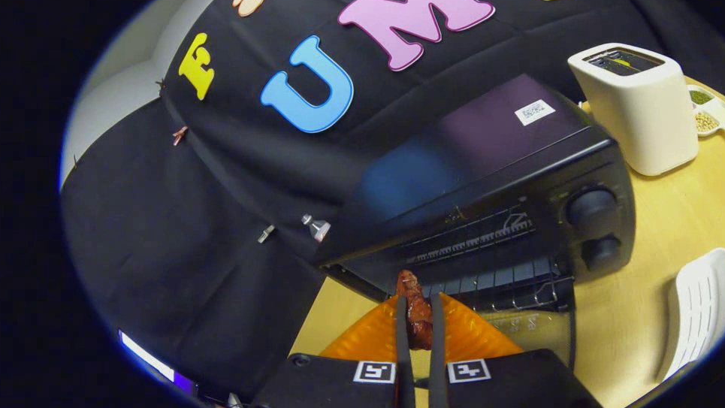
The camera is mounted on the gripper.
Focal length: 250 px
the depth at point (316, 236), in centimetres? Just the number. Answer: 64.9
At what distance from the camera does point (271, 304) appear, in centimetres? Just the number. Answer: 100.9
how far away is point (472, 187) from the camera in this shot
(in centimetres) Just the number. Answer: 15.7
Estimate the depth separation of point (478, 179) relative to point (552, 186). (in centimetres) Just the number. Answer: 4.8
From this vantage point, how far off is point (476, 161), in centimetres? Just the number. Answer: 17.6
